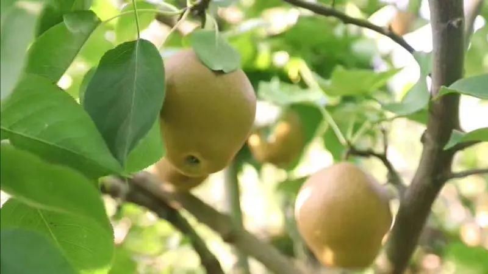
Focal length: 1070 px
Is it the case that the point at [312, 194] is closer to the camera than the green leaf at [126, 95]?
no
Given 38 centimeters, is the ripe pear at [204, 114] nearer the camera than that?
no
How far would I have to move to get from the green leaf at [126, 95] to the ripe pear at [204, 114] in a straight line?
Somewhere around 95 millimeters.
